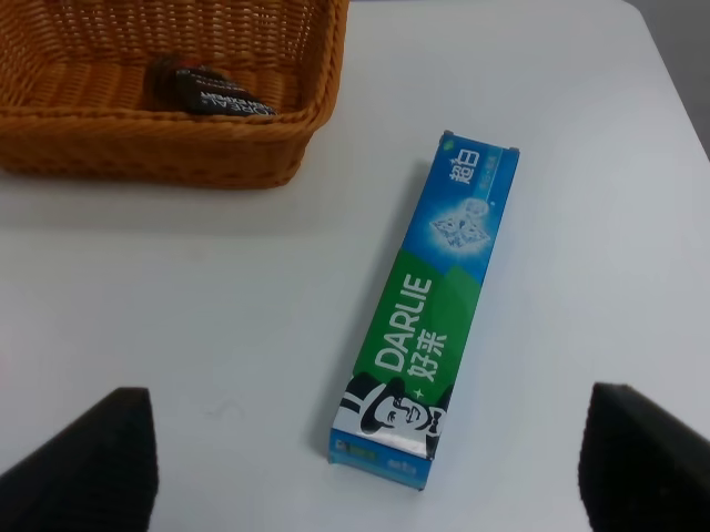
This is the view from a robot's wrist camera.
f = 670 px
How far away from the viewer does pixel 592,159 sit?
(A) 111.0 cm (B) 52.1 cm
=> (B)
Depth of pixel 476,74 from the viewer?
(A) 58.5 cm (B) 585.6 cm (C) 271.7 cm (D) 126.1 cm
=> (A)
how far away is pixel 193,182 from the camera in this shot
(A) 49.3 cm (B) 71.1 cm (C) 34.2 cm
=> (A)
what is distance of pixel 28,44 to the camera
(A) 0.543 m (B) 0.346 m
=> (A)
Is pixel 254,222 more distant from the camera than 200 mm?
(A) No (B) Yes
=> (B)
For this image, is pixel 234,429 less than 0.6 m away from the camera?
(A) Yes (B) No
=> (A)
